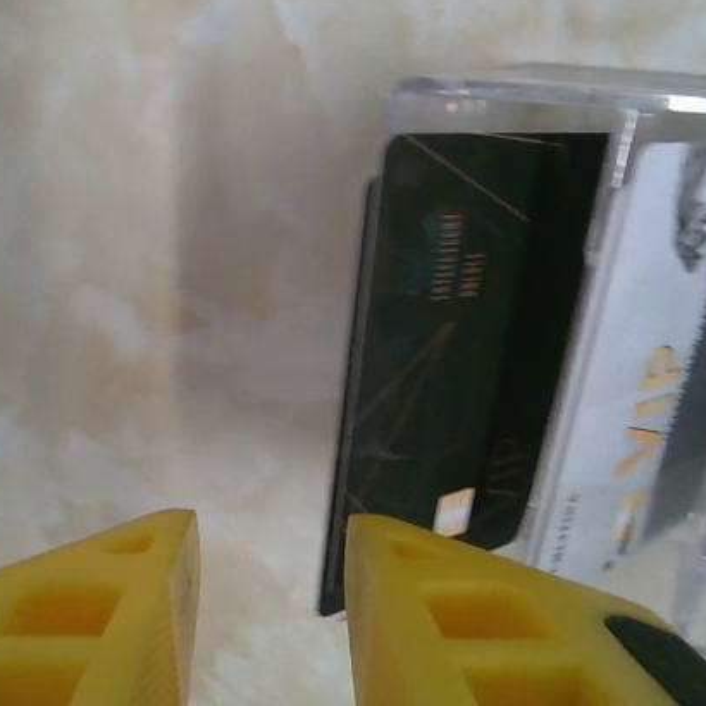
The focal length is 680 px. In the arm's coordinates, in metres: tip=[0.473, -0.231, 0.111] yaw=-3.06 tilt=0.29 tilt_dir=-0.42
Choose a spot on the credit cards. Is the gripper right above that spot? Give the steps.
Credit cards: pixel (453, 345)
Spot straight below the gripper: (310, 455)
Error right in the picture: about 0.022 m
Error up in the picture: about 0.018 m
Picture right, in the arm's axes = (cos(yaw), sin(yaw)) = (cos(-3.06), sin(-3.06)) = (-0.997, -0.082)
Picture up, in the arm's axes = (-sin(yaw), cos(yaw)) = (0.082, -0.997)
Move = error right * picture right + error up * picture up = 0.022 * (-0.997, -0.082) + 0.018 * (0.082, -0.997) = (-0.020, -0.020) m
Target = tip + move = (0.473, -0.231) + (-0.020, -0.020) = (0.453, -0.251) m
Distance to move = sqrt((-0.020)^2 + (-0.020)^2) = 0.028 m
Lined up (within 0.02 m)? 0.028 >= 0.02, so no
